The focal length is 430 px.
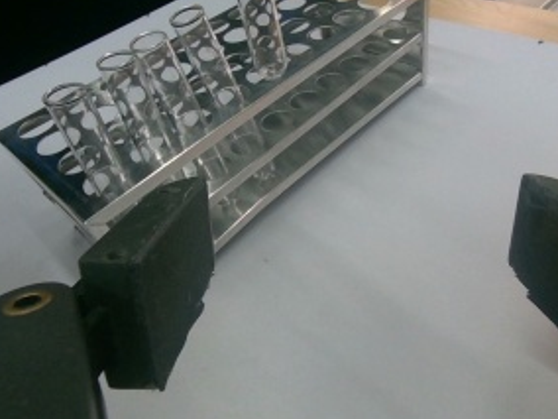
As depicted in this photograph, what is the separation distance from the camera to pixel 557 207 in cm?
7.8

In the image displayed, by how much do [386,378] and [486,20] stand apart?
1.235ft

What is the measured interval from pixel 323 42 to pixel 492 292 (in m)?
0.157

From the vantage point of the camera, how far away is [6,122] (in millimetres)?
396

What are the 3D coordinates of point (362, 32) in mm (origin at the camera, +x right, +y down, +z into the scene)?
(48, -101, 238)

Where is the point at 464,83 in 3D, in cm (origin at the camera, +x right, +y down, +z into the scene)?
(13.8, -9.4, 30.2)

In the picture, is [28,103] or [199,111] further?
[28,103]

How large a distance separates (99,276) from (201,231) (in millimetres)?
28

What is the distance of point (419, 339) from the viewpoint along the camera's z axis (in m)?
0.184

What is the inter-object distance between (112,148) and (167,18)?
0.357 m

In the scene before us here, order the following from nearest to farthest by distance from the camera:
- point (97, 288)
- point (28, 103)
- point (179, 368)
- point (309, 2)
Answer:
point (97, 288) < point (179, 368) < point (309, 2) < point (28, 103)

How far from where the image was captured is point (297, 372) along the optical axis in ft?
0.618

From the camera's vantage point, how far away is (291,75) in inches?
8.50

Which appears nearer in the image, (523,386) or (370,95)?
(523,386)

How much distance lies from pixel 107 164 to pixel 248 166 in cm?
6.6

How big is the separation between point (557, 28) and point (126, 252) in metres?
0.442

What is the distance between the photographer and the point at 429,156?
259 mm

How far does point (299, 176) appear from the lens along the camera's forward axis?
10.03 inches

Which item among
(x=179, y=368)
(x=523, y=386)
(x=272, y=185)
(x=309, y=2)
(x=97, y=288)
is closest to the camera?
(x=97, y=288)

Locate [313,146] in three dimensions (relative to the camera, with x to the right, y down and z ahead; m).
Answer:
(0.022, -0.038, 0.259)

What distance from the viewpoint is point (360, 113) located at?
27.8 centimetres

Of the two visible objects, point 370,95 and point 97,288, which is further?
point 370,95

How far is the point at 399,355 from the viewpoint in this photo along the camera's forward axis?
182 mm
